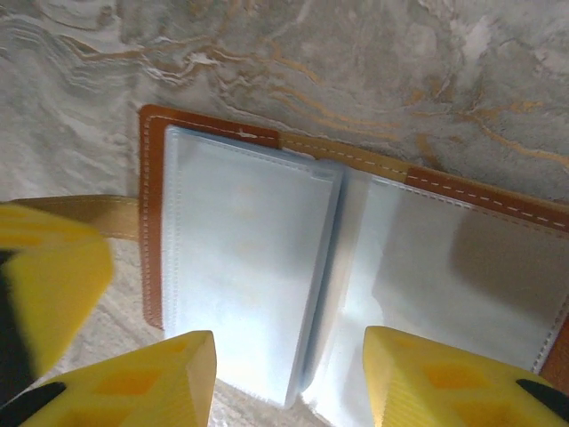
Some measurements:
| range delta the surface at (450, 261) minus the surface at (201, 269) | -31 millimetres |
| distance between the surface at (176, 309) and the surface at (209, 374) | 63 millimetres |
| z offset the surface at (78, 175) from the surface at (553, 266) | 72 millimetres |
